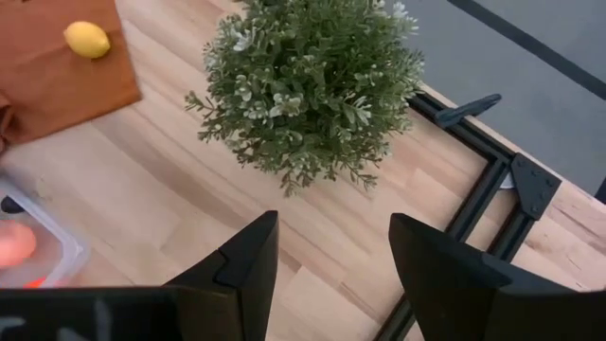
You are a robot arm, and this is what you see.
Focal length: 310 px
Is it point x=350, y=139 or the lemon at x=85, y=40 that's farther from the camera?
the lemon at x=85, y=40
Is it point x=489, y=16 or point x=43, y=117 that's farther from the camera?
point x=489, y=16
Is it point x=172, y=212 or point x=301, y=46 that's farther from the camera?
point x=172, y=212
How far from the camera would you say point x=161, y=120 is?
40.7 cm
